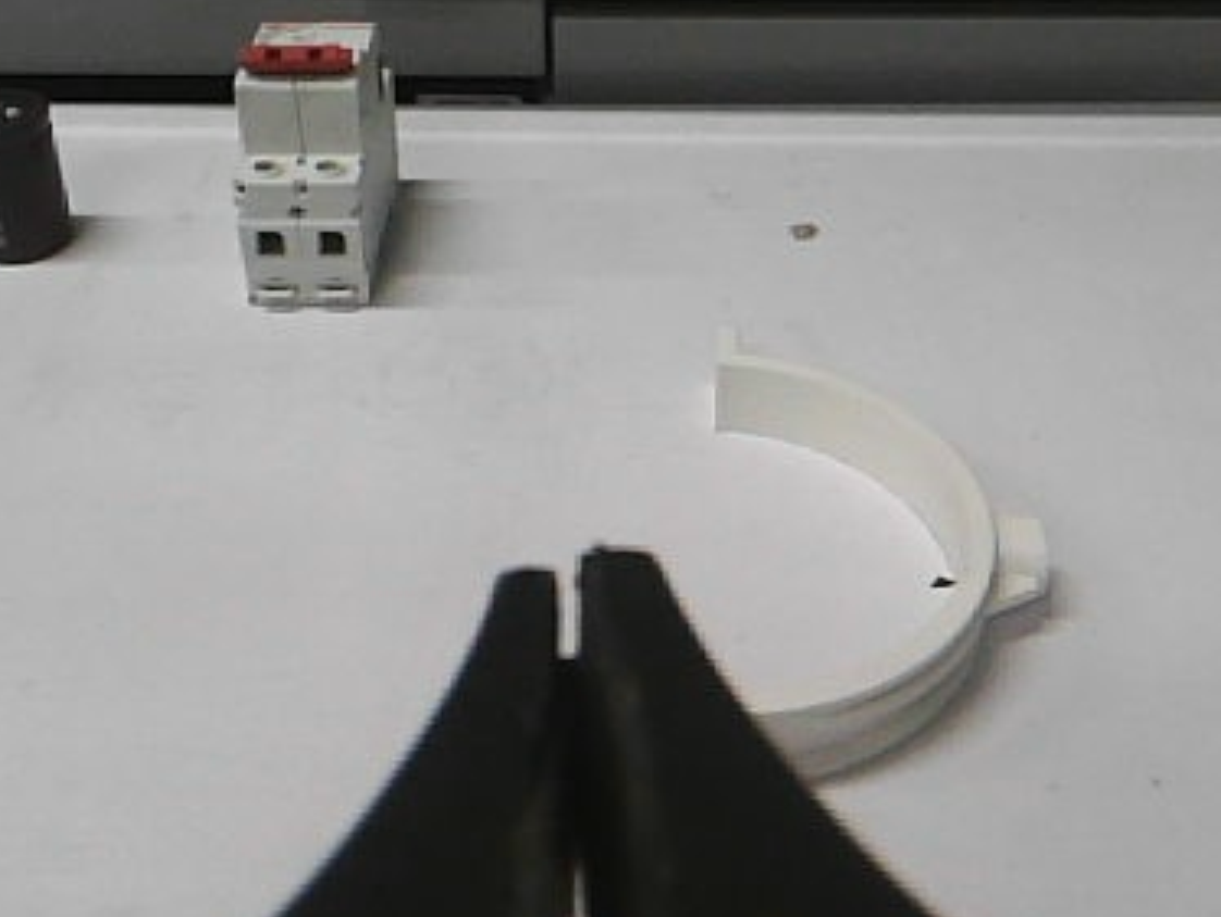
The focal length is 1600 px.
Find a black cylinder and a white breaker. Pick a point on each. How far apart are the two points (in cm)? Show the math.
Black cylinder: pixel (4, 155), depth: about 47.5 cm
White breaker: pixel (318, 177), depth: about 45.1 cm
Difference across the image: about 9.6 cm
Depth difference = 47.5 - 45.1 = 2.4 cm
Total distance = sqrt(difference across the image^2 + depth difference^2) = sqrt(9.6^2 + 2.4^2) = 9.9 cm
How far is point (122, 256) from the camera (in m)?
0.499
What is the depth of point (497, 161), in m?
0.548
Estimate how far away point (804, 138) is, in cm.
55.9
